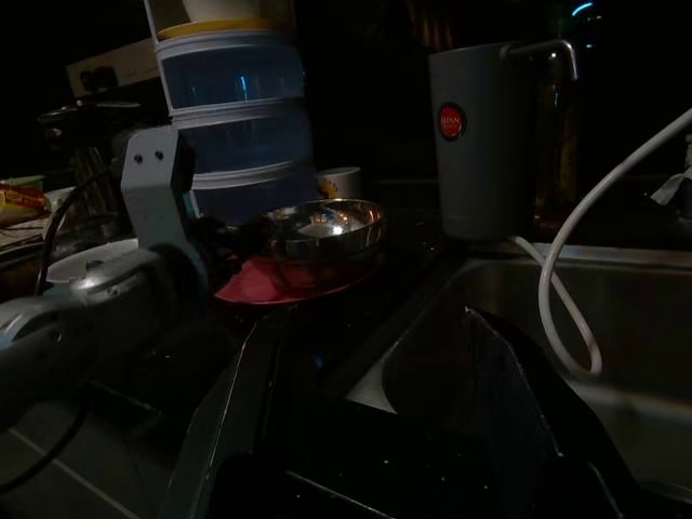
Tell me how far into the scene the point at x=319, y=195 sits, measured from the camera.
Depth: 80 cm.
At what distance from the camera does the point at x=270, y=257 appear?
Depth: 44 cm.
Camera distance of the point at x=162, y=149?
It's 32 cm away.
